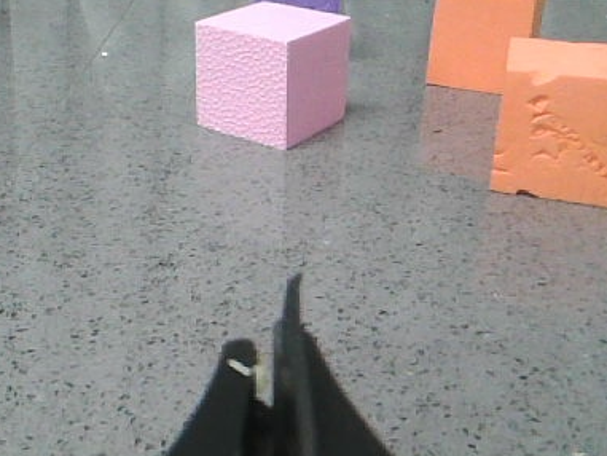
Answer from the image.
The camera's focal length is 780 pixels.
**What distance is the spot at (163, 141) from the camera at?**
0.416m

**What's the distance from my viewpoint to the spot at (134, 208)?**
0.347m

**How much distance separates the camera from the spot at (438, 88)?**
0.508m

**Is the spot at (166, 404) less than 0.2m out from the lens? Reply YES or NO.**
NO

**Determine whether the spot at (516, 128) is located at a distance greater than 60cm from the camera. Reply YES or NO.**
NO

